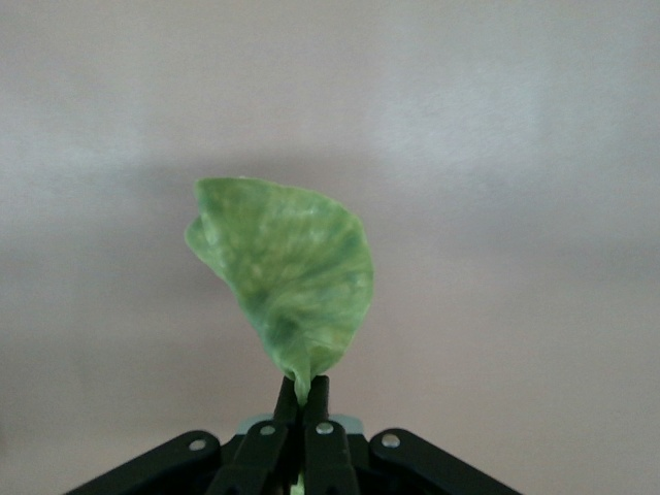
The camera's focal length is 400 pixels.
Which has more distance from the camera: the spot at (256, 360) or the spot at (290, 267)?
The spot at (256, 360).
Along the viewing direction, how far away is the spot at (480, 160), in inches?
Roughly 13.8 inches.
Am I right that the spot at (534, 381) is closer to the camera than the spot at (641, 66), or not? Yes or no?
No.
